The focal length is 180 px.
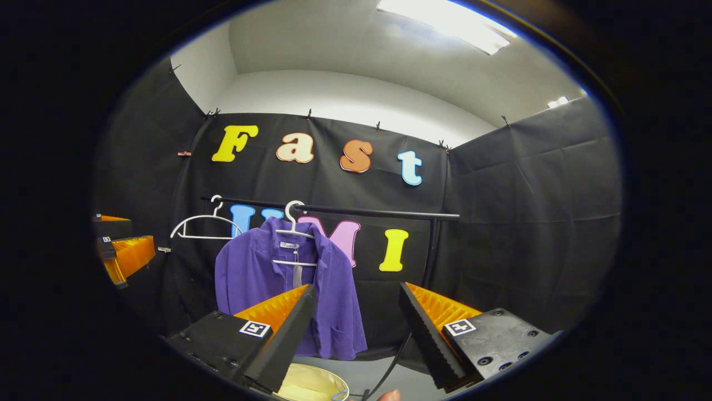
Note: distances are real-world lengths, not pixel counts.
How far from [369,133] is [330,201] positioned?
62.0 cm

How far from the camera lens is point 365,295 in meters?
0.950

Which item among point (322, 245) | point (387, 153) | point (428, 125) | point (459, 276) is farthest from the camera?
point (428, 125)

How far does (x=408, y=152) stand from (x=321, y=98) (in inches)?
38.81

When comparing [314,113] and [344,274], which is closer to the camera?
[344,274]

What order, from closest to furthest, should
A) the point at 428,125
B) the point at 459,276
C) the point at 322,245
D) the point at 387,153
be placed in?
the point at 322,245
the point at 459,276
the point at 387,153
the point at 428,125

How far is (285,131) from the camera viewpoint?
3.344ft

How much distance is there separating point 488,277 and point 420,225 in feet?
1.880

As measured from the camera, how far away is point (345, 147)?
108.2cm

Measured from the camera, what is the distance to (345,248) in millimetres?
956

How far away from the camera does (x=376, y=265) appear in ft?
3.239

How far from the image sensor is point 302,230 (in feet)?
1.601

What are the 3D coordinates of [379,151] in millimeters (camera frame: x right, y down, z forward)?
(143, -400, 1130)

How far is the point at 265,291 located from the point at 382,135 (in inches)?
48.24

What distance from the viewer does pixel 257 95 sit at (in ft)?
3.783

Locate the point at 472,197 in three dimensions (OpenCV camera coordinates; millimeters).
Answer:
(736, -51, 975)

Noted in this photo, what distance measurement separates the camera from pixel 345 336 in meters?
0.432

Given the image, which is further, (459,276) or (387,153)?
(387,153)

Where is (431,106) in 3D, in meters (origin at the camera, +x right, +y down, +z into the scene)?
(0.871, -1.313, 1.662)

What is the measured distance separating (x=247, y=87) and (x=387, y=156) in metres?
1.631

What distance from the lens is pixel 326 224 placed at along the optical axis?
95.8cm

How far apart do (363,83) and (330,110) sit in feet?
2.466

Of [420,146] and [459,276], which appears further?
[420,146]
